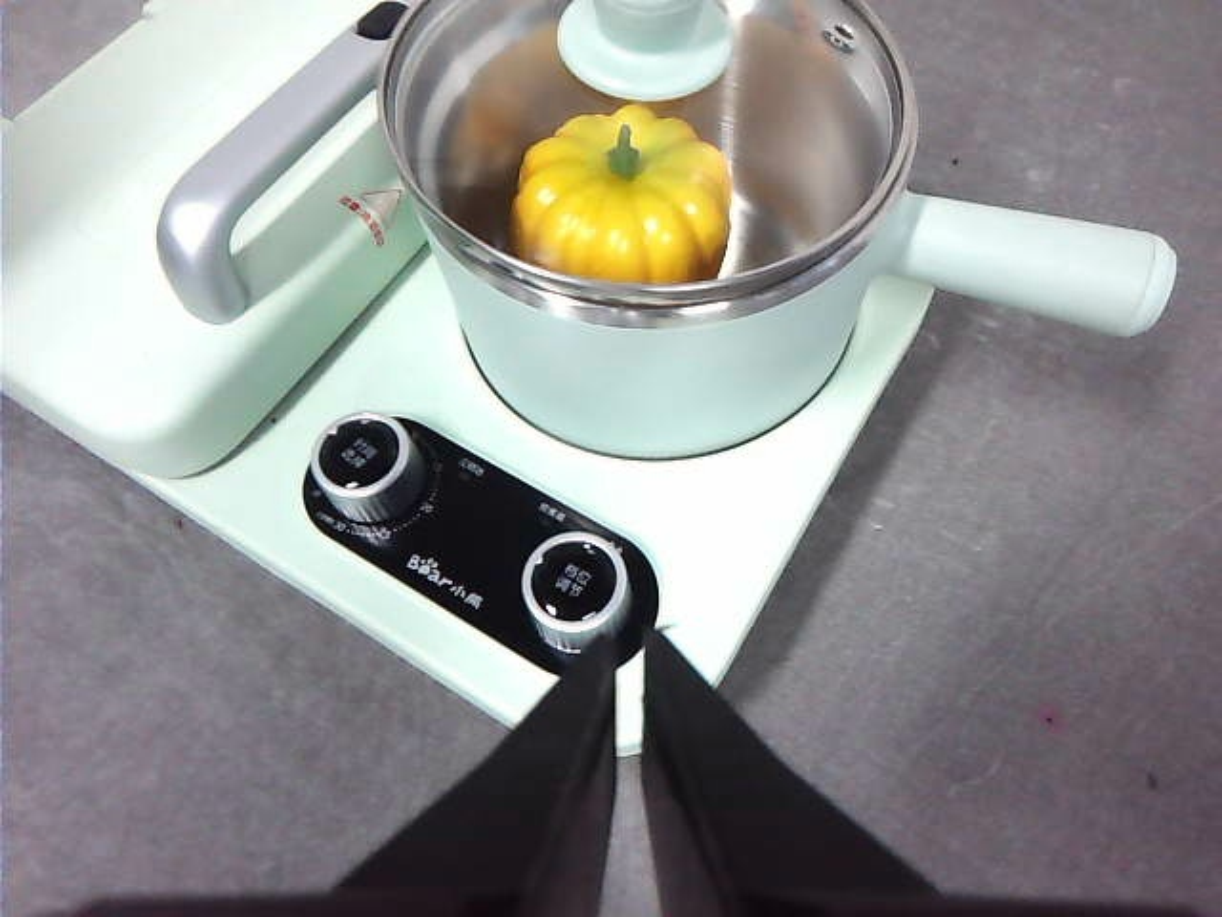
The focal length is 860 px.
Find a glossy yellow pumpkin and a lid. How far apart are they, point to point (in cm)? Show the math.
Glossy yellow pumpkin: pixel (621, 199), depth ≈ 28.8 cm
Lid: pixel (468, 132), depth ≈ 28.5 cm
Difference across the image ≈ 5.5 cm
Depth difference = 28.8 - 28.5 = 0.3 cm
Straight-line distance = √(difference across the image² + depth difference²) = √(5.5² + 0.3²) = 5.5 cm
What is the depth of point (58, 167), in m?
0.33
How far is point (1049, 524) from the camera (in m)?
0.35
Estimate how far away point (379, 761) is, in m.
0.31
